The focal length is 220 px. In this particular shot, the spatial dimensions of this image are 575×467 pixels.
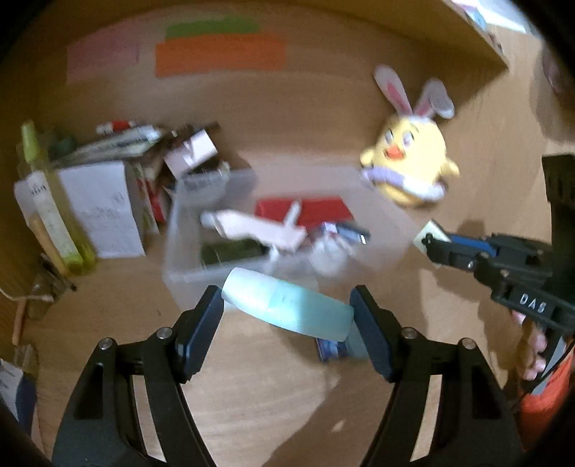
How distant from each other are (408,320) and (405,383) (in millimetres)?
204

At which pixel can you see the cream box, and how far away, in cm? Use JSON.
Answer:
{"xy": [431, 231], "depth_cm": 15.0}

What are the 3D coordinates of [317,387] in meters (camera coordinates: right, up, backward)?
(0.026, -0.136, -0.158)

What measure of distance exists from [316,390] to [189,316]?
14.1 centimetres

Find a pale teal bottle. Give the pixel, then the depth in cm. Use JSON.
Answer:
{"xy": [287, 305], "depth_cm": 10.6}

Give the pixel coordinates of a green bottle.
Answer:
[47, 200]

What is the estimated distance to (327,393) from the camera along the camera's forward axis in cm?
15.4

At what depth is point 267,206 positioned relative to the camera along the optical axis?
29.8 centimetres

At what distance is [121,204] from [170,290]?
0.448ft

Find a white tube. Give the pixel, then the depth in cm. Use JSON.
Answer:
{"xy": [251, 224], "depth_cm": 26.1}

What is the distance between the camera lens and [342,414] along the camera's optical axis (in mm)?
138

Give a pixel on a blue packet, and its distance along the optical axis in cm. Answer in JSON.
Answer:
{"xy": [332, 350], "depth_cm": 18.1}

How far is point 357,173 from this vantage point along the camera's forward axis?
317mm

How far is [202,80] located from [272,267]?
30.6 cm

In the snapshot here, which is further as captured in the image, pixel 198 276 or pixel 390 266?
pixel 390 266

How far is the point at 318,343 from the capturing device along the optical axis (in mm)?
186

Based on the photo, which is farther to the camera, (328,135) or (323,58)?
(328,135)

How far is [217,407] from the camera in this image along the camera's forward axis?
0.135m

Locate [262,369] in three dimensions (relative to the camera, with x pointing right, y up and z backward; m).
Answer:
(-0.022, -0.122, -0.169)

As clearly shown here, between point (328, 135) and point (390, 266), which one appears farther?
point (328, 135)

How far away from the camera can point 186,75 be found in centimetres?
25.1

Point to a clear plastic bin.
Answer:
[172,262]

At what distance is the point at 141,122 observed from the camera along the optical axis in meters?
0.270
